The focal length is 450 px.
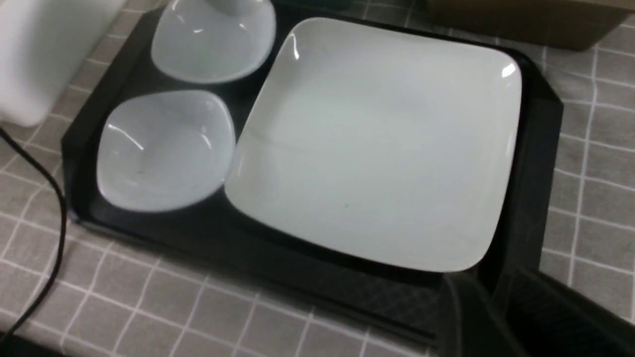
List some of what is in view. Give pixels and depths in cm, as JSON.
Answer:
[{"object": "white plate", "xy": [377, 144], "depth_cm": 42.3}, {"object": "black tray", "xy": [536, 163], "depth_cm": 37.8}, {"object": "grey checked cloth", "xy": [149, 308], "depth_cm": 38.3}]

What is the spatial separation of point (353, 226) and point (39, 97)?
1.137 ft

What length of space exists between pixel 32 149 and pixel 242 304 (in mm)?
279

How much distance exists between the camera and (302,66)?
18.21 inches

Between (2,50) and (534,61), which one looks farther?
(534,61)

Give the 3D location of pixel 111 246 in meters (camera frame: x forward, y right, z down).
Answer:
(0.407, -0.193, 0.053)

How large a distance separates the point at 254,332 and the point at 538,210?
248 millimetres

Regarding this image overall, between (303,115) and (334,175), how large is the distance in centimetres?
7.4

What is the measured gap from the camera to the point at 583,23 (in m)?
0.409

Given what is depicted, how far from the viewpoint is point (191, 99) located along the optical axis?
1.430 ft

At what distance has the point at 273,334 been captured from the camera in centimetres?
36.5

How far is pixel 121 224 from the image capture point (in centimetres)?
41.4

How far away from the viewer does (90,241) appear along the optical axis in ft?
1.347

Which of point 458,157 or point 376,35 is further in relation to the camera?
point 376,35

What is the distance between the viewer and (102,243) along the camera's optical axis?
409 millimetres

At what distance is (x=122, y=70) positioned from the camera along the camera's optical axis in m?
0.461

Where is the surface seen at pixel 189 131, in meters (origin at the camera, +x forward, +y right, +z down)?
(0.444, -0.134, -0.054)
